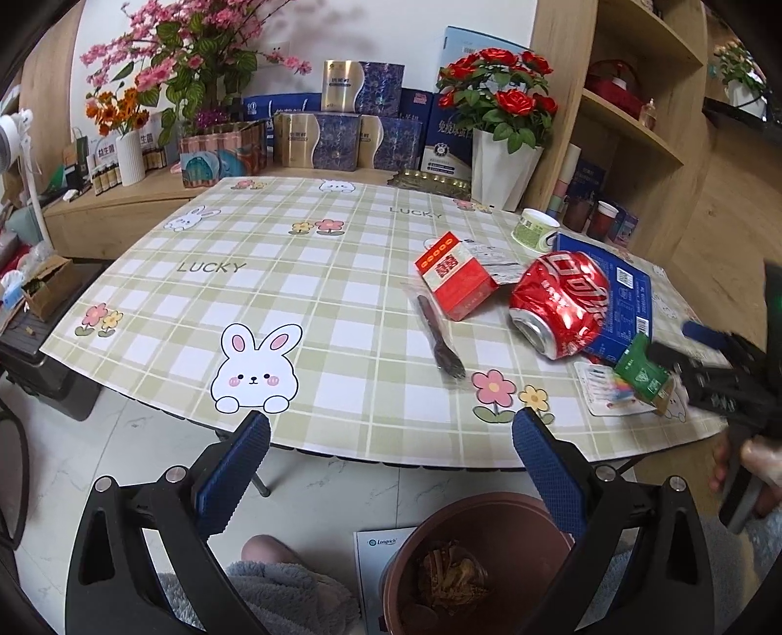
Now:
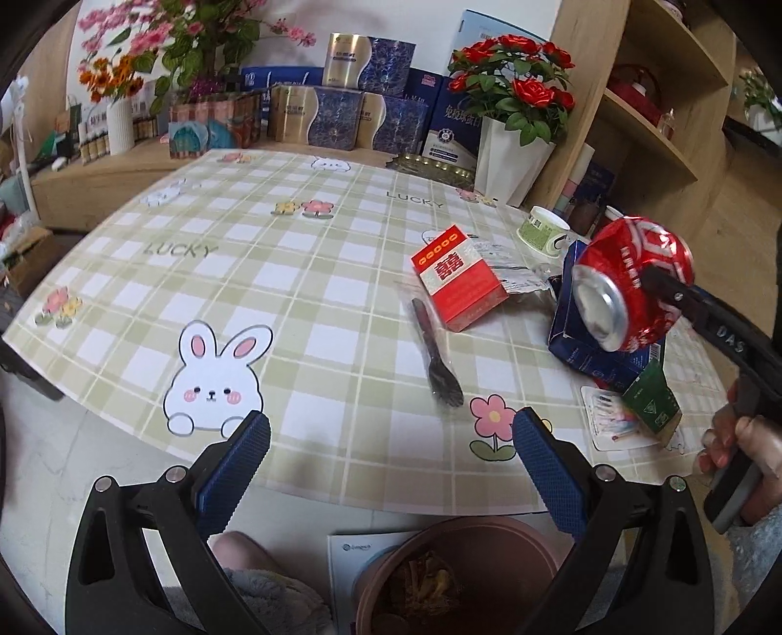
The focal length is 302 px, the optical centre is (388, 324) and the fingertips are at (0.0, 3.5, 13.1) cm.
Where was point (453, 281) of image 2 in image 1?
[450, 278]
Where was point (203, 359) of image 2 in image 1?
[244, 353]
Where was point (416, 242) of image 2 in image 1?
[419, 250]
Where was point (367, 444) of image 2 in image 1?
[386, 410]
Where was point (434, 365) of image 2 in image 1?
[439, 347]
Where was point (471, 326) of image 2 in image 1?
[470, 315]
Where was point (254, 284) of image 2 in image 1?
[282, 292]
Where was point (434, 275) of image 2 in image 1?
[435, 274]
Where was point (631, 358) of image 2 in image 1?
[619, 333]
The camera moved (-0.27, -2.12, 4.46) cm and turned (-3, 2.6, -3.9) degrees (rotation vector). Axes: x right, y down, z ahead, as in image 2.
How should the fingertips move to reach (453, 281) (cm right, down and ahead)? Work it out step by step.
Match in image 1: (450, 278)
Lens distortion: small
Without the rotation = (450, 278) rotated by (3, -2.6, 3.9) degrees = (440, 266)
Parallax in y = 266 - 281 = -15 px
Pixels from centre = 266 - 324 = -58 px
Depth = (focal length · move down - pixels from centre · move ahead) / parallax = (302 · (-2.12) - (-58) · 4.46) / (-15) = (-640.24 - (-258.68)) / (-15) = -381.56 / (-15) = 25.4 cm
Right of the camera = (x - centre x) · depth / focal length = (453 - 388) · 25.4 / 302 = 5.5 cm
Down from the camera = (y - centre y) · depth / focal length = (281 - 324) · 25.4 / 302 = -3.6 cm
From the fingertips = (right, down, depth) - fingertips = (5.5, -3.6, 25.4) - (0.0, 3.5, 13.1) = (5.5, -7.1, 12.3) cm
If I closed now, would that point be between the fingertips? no
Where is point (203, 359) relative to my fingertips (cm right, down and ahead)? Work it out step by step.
Match in image 1: (244, 353)
Lens distortion: too large to triangulate
Depth ≈ 18.0 cm
Right of the camera ≈ -12.9 cm
Down from the camera ≈ 2.4 cm
From the fingertips = (right, down, depth) - fingertips = (-12.9, 2.4, 18.0) - (0.0, 3.5, 13.1) = (-12.9, -1.1, 4.9) cm
If I closed now, would that point be between the fingertips? no
